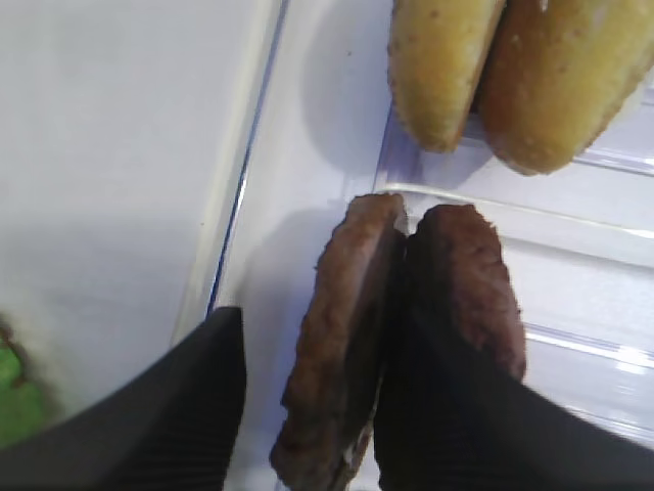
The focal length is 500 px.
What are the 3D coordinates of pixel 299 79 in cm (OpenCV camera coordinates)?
(-1.3, -6.6, 21.9)

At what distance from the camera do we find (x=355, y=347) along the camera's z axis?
0.10 meters

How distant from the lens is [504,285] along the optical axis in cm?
10.8

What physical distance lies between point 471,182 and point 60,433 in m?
0.17

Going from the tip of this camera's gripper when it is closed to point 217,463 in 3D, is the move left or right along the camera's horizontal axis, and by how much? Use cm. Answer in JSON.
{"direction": "left", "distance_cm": 2.2}

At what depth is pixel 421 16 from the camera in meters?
0.12

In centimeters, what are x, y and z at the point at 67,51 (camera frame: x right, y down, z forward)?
(-12.0, -8.2, 23.0)

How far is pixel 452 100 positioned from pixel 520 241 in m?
0.09

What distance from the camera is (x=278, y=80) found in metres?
0.22

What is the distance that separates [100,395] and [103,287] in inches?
1.78

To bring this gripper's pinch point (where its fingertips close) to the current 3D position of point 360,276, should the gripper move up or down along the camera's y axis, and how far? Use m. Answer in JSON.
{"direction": "up", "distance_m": 0.024}

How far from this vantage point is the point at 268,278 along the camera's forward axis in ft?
0.70

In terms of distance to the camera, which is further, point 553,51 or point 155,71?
point 155,71

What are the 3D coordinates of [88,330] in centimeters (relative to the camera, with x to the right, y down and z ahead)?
(-10.4, 4.3, 21.7)

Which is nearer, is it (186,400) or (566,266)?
(186,400)

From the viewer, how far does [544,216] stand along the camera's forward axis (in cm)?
20.2

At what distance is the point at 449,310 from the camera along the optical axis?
10.8 centimetres

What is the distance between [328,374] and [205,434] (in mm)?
24

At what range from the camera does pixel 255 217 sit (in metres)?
0.22

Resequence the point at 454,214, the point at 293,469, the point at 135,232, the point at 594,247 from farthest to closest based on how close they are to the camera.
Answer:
the point at 135,232 → the point at 594,247 → the point at 454,214 → the point at 293,469

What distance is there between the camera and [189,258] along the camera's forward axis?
8.47 inches

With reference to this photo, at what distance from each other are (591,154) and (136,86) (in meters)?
0.20

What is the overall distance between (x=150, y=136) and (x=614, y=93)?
0.18 meters

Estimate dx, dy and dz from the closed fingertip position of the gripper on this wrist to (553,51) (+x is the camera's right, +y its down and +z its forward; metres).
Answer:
(0.055, -0.077, 0.004)

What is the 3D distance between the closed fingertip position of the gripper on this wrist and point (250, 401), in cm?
10.3

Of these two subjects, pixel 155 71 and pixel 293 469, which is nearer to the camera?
pixel 293 469

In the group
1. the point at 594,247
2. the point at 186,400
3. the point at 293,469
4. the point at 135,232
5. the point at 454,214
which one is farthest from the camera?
the point at 135,232
